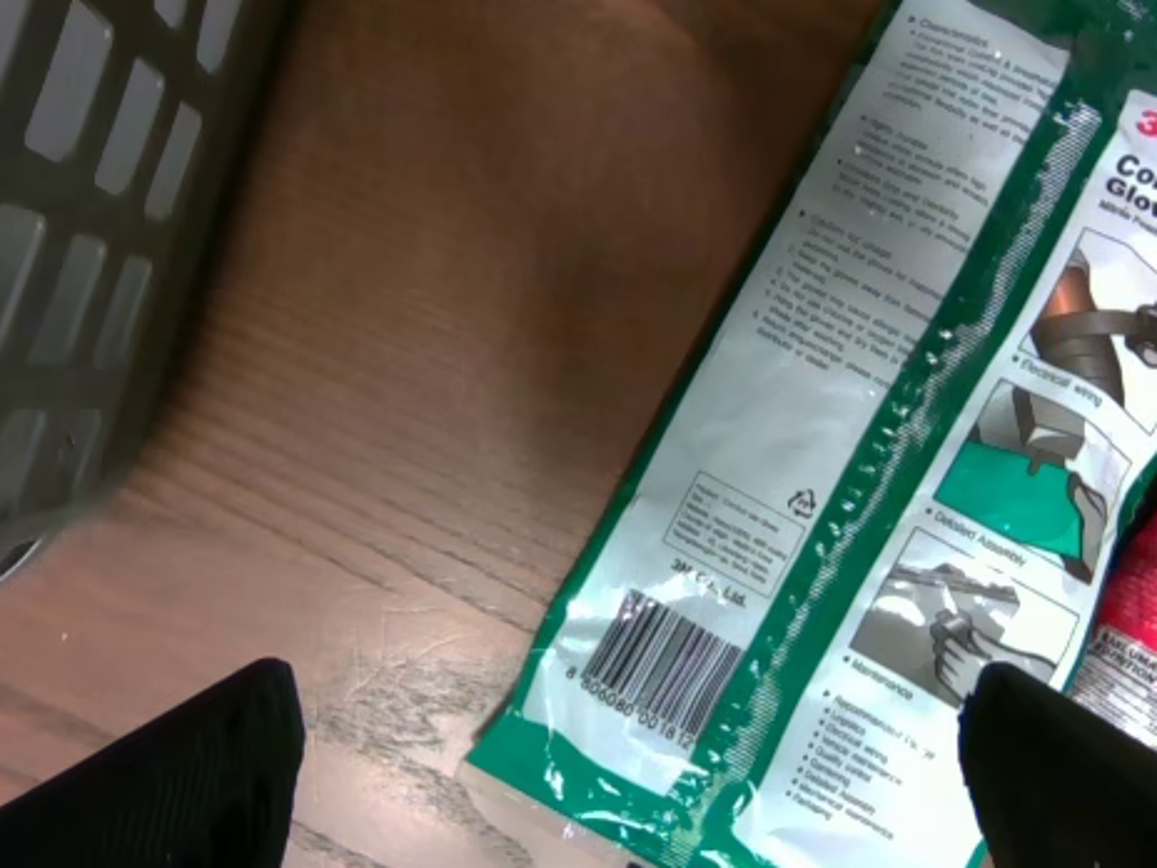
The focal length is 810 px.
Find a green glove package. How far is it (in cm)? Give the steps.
Location: (1083, 145)
Edge pixels: (716, 320), (1115, 536)
Size in the image = sqrt((1115 - 716)^2 + (536 - 320)^2) = 454 px
Real size ≈ 12.5 cm
Depth = focal length * real size / size in the image = 810 * 12.5 / 454 = 22.3 cm
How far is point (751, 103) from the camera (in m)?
0.24
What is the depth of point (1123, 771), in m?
0.07
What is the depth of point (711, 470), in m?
0.23
